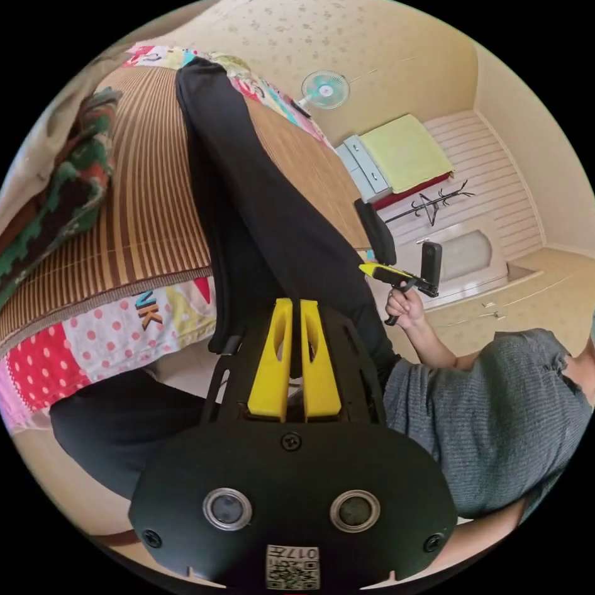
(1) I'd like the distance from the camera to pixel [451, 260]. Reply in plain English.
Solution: From the viewpoint of this photo, pixel [451, 260] is 195.5cm away.
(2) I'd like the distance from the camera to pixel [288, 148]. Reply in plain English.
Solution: From the viewpoint of this photo, pixel [288, 148] is 56.3cm away.
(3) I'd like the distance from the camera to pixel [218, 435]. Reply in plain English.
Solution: From the viewpoint of this photo, pixel [218, 435] is 4.4cm away.
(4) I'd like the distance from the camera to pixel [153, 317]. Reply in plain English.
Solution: From the viewpoint of this photo, pixel [153, 317] is 15.6cm away.
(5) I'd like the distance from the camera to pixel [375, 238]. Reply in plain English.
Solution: From the viewpoint of this photo, pixel [375, 238] is 92.8cm away.
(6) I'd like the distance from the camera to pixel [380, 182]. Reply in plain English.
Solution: From the viewpoint of this photo, pixel [380, 182] is 182.5cm away.
